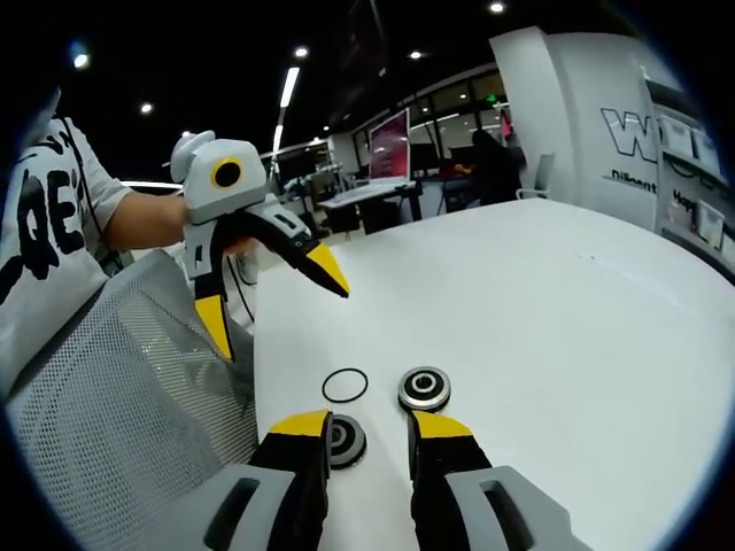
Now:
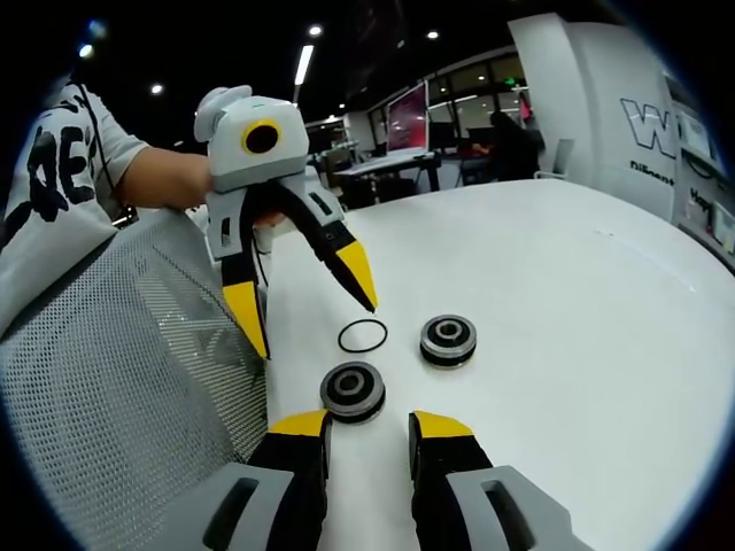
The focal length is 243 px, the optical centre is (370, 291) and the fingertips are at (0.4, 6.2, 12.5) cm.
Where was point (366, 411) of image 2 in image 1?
[350, 459]
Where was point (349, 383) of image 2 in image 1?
[335, 435]
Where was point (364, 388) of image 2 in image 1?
[347, 440]
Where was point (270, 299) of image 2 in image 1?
[258, 335]
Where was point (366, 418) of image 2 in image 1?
[351, 464]
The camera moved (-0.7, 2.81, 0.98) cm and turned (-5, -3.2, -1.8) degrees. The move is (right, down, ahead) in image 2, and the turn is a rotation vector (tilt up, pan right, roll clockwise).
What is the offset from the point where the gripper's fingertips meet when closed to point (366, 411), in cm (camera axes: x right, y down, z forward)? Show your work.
In image 1: (350, 459)
Lens distortion: too large to triangulate
Estimated depth ≈ 13.2 cm
Right of the camera ≈ -0.3 cm
Down from the camera ≈ 7.1 cm
From the fingertips = (right, down, depth) - fingertips = (-0.3, 7.1, 13.2) - (0.4, 6.2, 12.5) = (-0.7, 0.9, 0.7) cm
Between the fingers? maybe
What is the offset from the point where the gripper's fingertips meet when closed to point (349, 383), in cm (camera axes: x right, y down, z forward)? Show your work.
In image 1: (335, 435)
Lens distortion: too large to triangulate
Estimated depth ≈ 14.7 cm
Right of the camera ≈ -1.3 cm
Down from the camera ≈ 5.9 cm
From the fingertips = (right, down, depth) - fingertips = (-1.3, 5.9, 14.7) - (0.4, 6.2, 12.5) = (-1.7, -0.3, 2.2) cm
Between the fingers? no
